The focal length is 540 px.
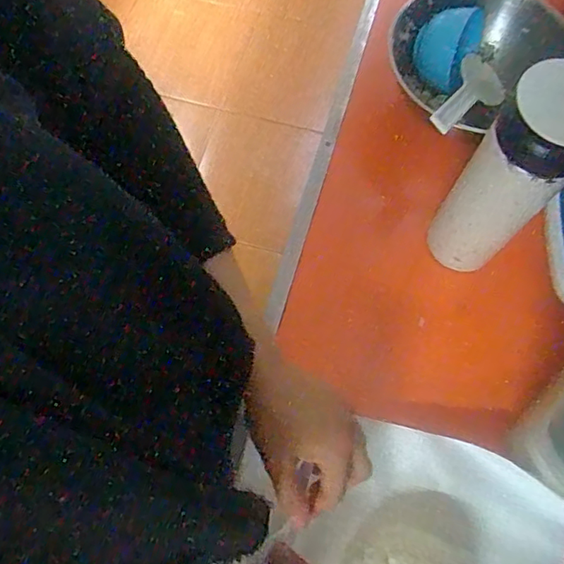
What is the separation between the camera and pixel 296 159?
60.02 inches

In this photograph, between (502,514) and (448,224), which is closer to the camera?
(502,514)

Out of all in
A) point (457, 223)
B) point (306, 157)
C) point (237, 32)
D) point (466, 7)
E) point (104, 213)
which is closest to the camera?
point (104, 213)

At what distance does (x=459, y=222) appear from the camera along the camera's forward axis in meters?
0.462

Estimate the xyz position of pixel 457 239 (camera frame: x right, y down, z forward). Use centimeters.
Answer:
(15.5, -3.8, 47.7)

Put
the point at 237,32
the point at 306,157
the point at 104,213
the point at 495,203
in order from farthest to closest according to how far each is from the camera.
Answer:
1. the point at 237,32
2. the point at 306,157
3. the point at 495,203
4. the point at 104,213

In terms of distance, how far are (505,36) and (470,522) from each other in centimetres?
49.6

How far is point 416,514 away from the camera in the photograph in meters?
0.440

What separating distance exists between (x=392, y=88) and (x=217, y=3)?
1.295 m

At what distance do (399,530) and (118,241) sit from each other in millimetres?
310

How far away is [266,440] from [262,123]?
132.9cm

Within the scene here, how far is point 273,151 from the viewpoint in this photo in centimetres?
155.3

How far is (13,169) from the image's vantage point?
305 millimetres

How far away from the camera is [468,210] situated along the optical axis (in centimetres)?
44.0

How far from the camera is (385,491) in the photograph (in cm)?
44.8

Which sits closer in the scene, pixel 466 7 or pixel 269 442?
pixel 269 442

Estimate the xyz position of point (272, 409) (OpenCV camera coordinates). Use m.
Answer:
(-0.006, 0.085, 0.368)

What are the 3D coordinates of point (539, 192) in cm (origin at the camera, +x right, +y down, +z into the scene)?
(18.4, -6.4, 38.0)

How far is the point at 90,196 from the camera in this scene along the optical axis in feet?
1.073

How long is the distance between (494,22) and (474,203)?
28.1 cm

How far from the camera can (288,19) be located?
5.758 ft

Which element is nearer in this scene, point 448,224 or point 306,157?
point 448,224

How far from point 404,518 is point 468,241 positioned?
235mm
